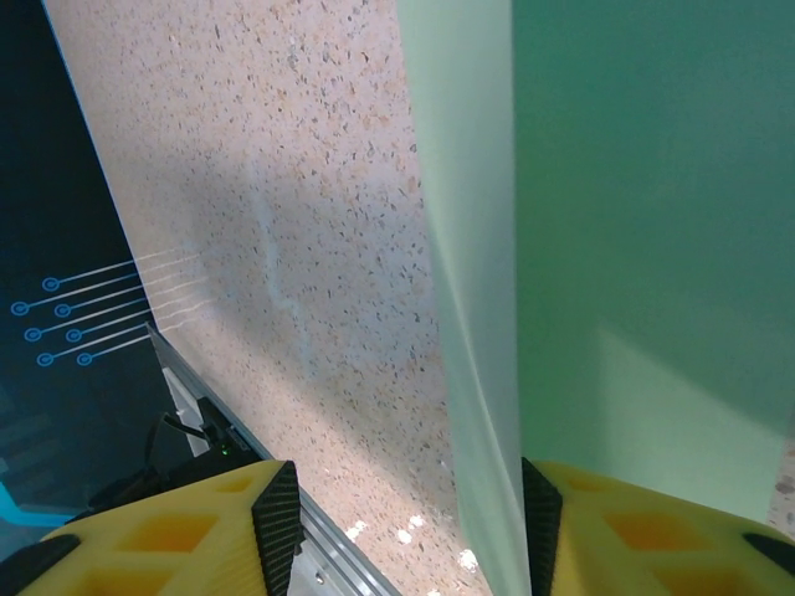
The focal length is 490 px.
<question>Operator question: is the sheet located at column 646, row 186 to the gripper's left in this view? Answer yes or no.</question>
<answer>no</answer>
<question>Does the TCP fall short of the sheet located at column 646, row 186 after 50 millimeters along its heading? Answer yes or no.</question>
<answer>no</answer>
